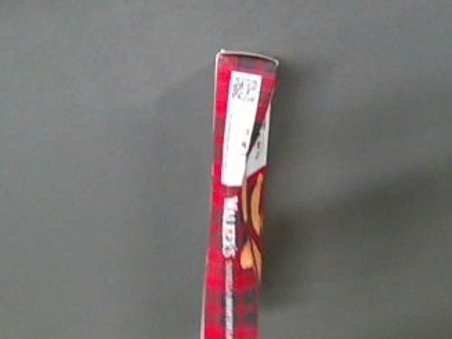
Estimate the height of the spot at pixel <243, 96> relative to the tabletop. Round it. ~11 cm
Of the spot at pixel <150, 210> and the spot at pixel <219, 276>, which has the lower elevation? the spot at pixel <150, 210>
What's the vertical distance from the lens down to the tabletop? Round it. ~46 cm
